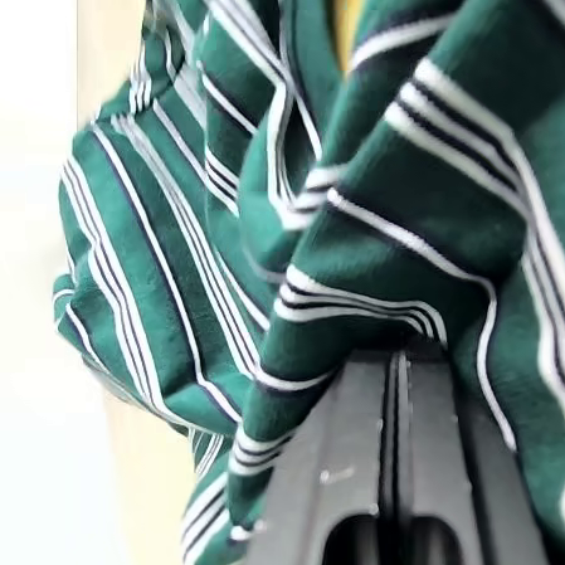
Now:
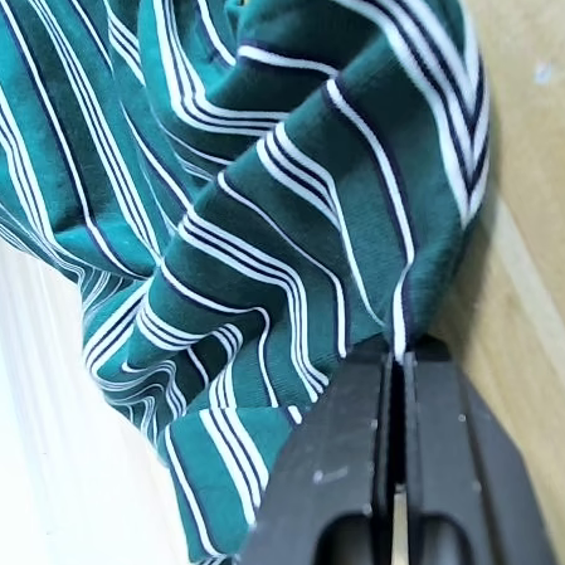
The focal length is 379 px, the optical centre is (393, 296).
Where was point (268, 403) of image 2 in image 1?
out of view
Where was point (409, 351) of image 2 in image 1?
on the gripper
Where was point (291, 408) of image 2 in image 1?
out of view
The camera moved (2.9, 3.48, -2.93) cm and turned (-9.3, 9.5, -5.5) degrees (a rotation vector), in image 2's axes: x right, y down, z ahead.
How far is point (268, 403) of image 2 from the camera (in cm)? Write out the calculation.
Same point in image 1: out of view, so can't triangulate
Estimated depth ≈ 12.3 cm
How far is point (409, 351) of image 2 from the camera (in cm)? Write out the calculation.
Same point in image 1: it moves with the camera, so can't triangulate
Estimated depth ≈ 7.9 cm
